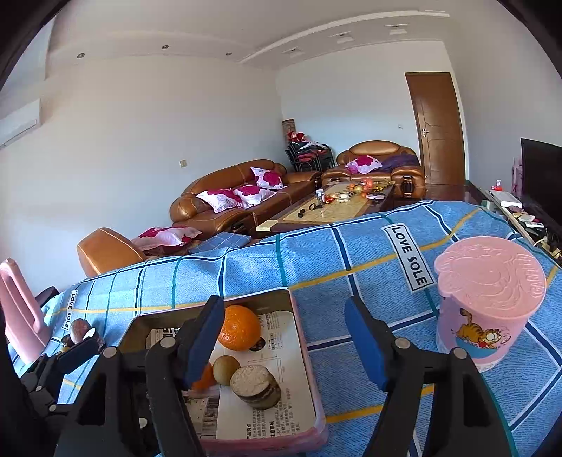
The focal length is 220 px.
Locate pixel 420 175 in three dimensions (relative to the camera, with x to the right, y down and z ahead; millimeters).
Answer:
(1859, -897, 2402)

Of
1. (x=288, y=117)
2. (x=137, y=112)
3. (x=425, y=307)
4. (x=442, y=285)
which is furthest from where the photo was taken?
(x=288, y=117)

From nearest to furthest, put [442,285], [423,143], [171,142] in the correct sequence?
[442,285] < [171,142] < [423,143]

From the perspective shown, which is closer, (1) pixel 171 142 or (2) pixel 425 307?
(2) pixel 425 307

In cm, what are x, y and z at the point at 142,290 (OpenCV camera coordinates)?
(-22.1, 7.6, 27.9)

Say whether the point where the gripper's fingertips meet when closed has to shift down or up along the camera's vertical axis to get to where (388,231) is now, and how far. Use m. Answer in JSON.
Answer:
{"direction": "up", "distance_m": 0.050}

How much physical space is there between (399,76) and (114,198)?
4646 mm

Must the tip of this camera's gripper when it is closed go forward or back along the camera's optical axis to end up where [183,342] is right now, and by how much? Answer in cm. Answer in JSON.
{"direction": "back", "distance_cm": 5.4}

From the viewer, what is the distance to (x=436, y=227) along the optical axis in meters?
0.242

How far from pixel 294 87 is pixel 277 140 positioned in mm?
1283

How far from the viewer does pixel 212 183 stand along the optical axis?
253.0 centimetres

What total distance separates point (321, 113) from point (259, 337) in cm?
436.6

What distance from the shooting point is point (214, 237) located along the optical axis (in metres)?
1.514

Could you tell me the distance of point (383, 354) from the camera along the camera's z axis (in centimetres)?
6.9

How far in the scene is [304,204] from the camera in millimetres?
1787

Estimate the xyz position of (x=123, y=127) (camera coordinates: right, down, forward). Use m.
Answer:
(-1.810, -1.294, 1.672)

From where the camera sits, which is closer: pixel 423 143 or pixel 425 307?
pixel 425 307

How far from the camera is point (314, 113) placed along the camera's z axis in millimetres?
3690

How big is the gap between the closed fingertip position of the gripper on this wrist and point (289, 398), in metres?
0.093

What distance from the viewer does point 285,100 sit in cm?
383.0

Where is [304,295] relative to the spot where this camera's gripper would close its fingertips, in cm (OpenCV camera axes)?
(2.2, 2.4, 11.2)

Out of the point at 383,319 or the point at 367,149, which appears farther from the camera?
the point at 367,149

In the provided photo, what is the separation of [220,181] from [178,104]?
50.96 inches

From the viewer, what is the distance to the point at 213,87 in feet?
8.507

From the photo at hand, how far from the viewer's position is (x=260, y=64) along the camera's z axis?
10.196ft

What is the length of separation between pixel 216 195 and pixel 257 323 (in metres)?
2.168

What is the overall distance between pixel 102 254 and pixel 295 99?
169.99 inches
